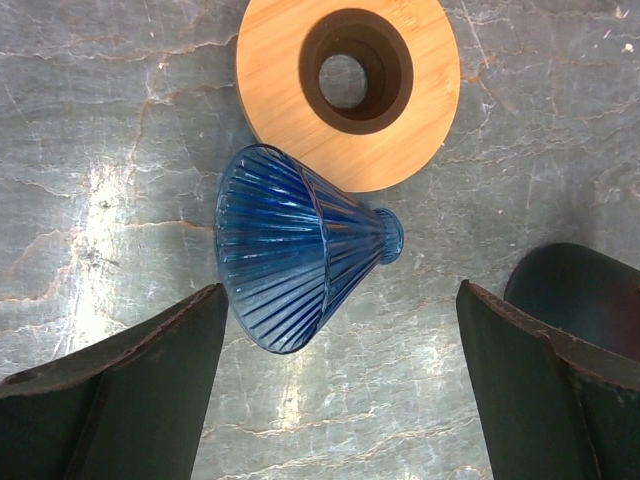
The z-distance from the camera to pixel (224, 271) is 21 cm.
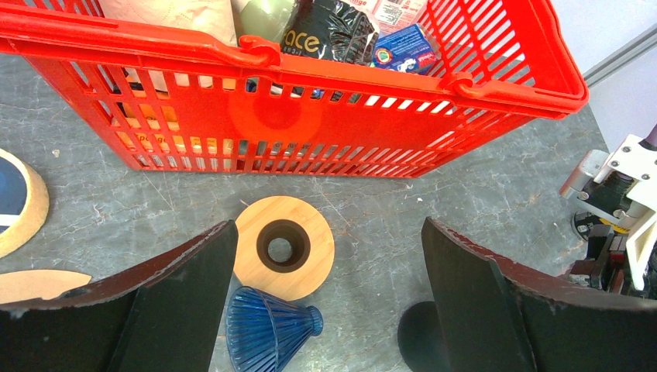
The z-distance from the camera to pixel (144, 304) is 7 cm.
